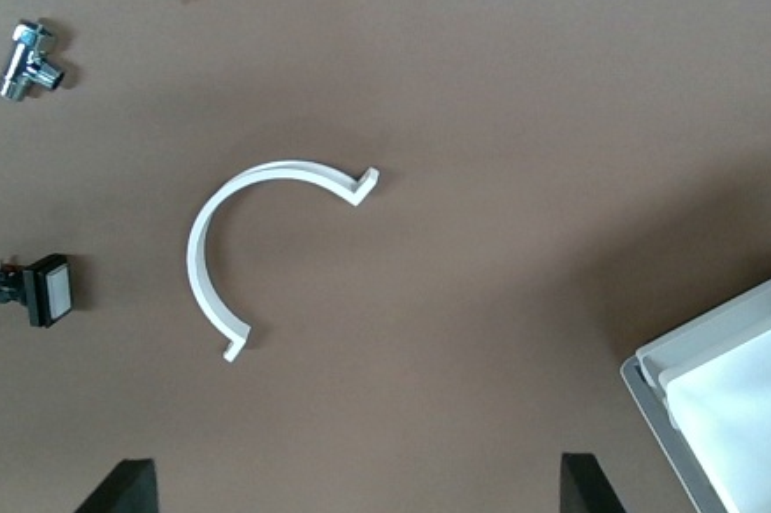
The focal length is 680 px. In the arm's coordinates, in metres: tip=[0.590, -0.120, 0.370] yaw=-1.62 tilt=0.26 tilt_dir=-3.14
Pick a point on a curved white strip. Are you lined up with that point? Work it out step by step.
Curved white strip: pixel (352, 190)
Going straight down, the gripper lands at: (384, 126)
Offset right in the image: about -0.026 m
Offset up in the image: about -0.045 m
Image right, in the arm's axes = (cos(yaw), sin(yaw)) = (cos(-1.62), sin(-1.62)) = (-0.049, -0.999)
Image up, in the arm's axes = (-sin(yaw), cos(yaw)) = (0.999, -0.049)
Move = offset right * image right + offset up * image up = -0.026 * (-0.049, -0.999) + (-0.045) * (0.999, -0.049) = (-0.044, 0.028) m
New position = tip + move = (0.590, -0.120) + (-0.044, 0.028) = (0.546, -0.092) m
Length of the move = sqrt((-0.044)^2 + 0.028^2) = 0.052 m
Lined up (within 0.02 m)? 0.052 >= 0.02, so no
